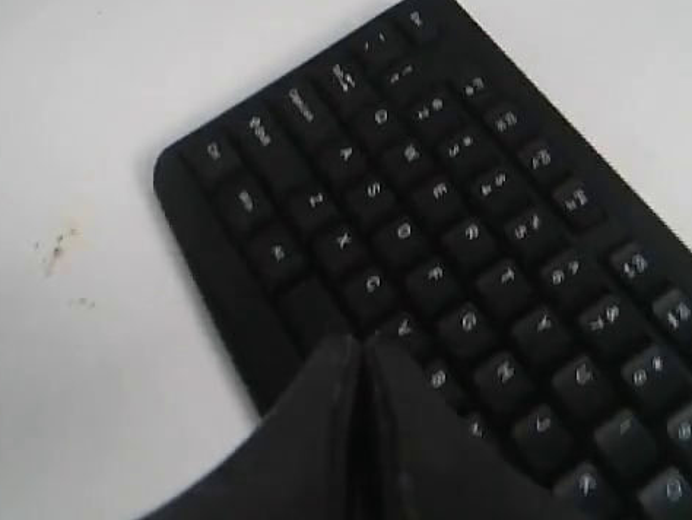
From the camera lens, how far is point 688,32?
0.288 m

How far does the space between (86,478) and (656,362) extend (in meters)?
0.188

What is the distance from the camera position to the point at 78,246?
28.1 cm

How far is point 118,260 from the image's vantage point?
27.7 cm

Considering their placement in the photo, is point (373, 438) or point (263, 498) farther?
point (373, 438)

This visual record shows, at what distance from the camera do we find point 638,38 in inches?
11.38

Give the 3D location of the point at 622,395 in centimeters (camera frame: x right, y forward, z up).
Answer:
(8.4, 22.1, -4.1)

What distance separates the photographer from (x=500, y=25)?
29.7 cm

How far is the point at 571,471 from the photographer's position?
216 mm

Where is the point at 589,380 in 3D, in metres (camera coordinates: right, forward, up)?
(0.074, 0.222, -0.037)

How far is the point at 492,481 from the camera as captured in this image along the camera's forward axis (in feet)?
0.239

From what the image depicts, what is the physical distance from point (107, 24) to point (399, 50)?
0.138 meters

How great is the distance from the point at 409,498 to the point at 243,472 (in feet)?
0.057

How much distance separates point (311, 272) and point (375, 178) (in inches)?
1.60

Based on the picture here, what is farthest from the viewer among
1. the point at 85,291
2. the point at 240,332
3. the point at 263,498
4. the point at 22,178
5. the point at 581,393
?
the point at 22,178

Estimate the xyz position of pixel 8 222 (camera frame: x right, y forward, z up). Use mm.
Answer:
(-134, 288, 15)

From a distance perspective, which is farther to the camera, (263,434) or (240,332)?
(240,332)

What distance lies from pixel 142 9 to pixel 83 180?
0.087 m

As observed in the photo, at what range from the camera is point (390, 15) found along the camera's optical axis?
11.21 inches

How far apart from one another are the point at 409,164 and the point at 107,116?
0.134m

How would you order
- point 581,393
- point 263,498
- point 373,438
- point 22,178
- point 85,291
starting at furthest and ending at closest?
point 22,178, point 85,291, point 581,393, point 373,438, point 263,498

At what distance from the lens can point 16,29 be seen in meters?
0.324

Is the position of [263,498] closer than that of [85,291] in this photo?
Yes
